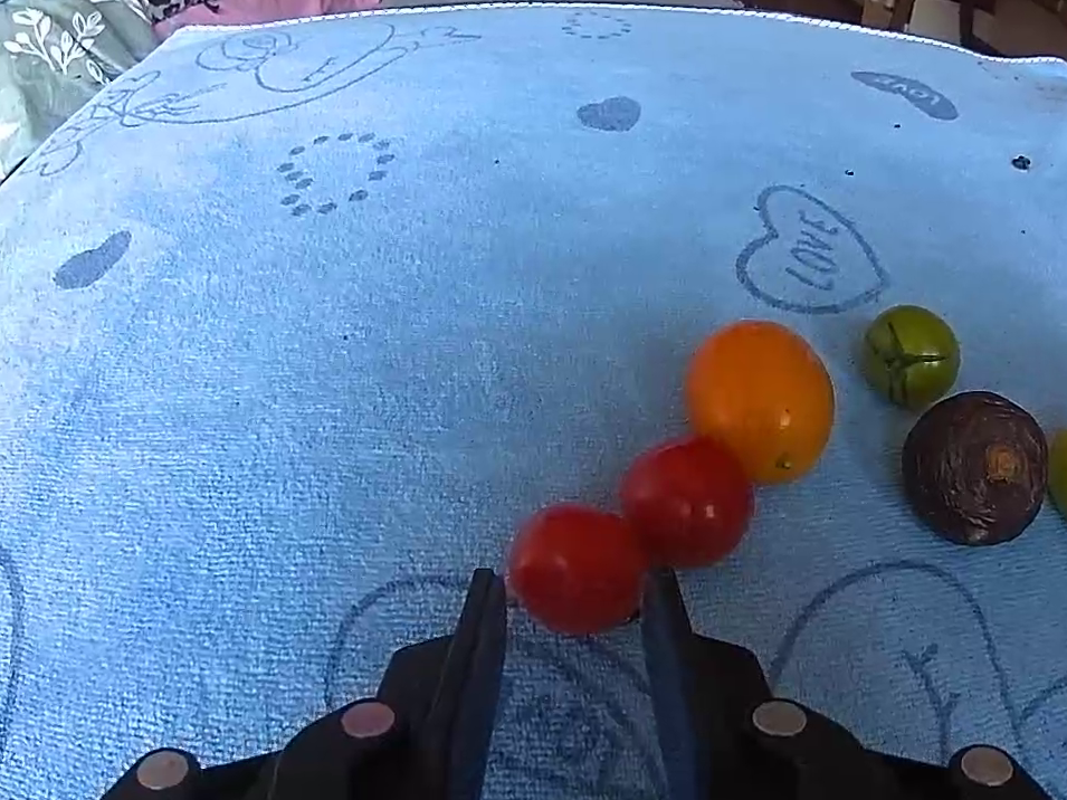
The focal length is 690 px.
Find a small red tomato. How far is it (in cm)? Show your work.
Position in the image: (575, 568)
Edge pixels: (559, 633), (593, 506)
Span in pixels = √((593 - 559)² + (633 - 506)²) = 131 px
True span ≈ 2.5 cm
Depth = focal length × true span / span in pixels = 690 × 2.5 / 131 = 13.2 cm
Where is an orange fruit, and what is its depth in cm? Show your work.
Position in the image: (759, 396)
Edge pixels: (700, 346), (825, 449)
Span in pixels = √((825 - 700)² + (449 - 346)²) = 162 px
True span ≈ 3.9 cm
Depth = focal length × true span / span in pixels = 690 × 3.9 / 162 = 16.6 cm
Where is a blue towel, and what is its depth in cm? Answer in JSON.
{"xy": [243, 348], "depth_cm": 18.6}
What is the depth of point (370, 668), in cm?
12.8
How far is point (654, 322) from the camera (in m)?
0.203
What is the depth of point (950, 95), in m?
0.371
